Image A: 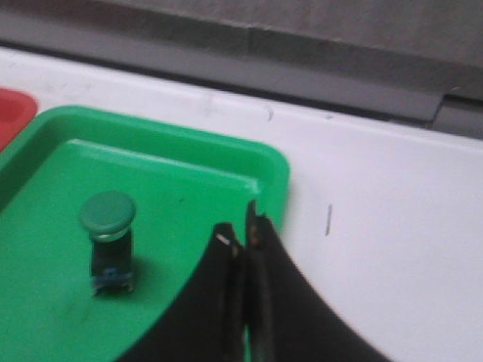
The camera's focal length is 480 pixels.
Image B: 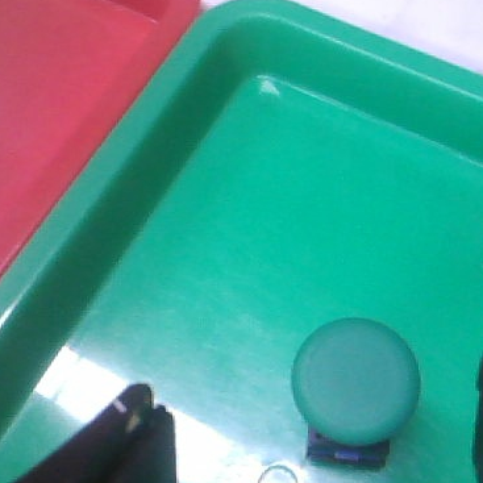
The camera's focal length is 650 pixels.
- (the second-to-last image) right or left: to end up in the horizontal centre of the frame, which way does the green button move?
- Right.
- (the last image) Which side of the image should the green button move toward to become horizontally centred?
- Left.
